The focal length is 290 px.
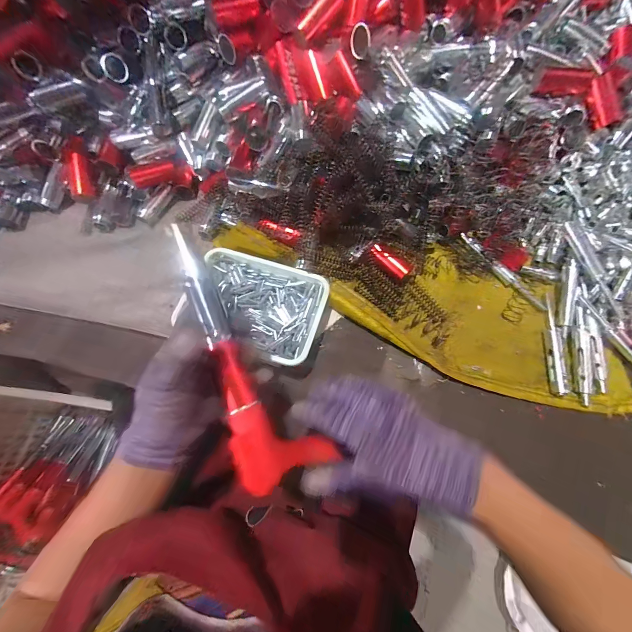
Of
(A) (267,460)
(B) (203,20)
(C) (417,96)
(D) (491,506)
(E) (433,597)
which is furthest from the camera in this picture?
(E) (433,597)

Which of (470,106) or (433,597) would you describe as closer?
(470,106)

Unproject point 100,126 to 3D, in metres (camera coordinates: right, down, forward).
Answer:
(-0.319, -0.280, 0.432)

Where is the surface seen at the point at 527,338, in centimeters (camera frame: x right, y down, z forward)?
(28.9, 3.1, 39.8)

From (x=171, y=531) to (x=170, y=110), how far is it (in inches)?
19.91

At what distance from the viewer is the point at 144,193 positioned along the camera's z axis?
0.44m

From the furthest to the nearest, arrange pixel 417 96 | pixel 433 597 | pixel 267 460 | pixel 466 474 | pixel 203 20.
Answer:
pixel 433 597 > pixel 203 20 > pixel 417 96 > pixel 267 460 > pixel 466 474

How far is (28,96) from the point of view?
0.38 meters

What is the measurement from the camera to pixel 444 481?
0.22 m

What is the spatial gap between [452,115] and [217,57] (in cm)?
31.9

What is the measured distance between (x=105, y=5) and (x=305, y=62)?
0.33 metres

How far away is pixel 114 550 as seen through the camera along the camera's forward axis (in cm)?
22.8

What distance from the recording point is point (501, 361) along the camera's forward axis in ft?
1.27

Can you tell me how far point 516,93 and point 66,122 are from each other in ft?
2.06

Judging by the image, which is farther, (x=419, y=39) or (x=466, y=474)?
(x=419, y=39)

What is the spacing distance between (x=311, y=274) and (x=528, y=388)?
1.039 feet

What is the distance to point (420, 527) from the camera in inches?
32.11

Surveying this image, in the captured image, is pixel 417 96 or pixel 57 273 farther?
pixel 57 273

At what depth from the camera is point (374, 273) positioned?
1.404ft

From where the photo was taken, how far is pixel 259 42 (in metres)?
0.39

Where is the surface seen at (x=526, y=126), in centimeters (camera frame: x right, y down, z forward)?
(27.6, -24.9, 38.2)

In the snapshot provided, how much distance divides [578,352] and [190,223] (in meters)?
0.57

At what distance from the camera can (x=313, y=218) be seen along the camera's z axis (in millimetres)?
394
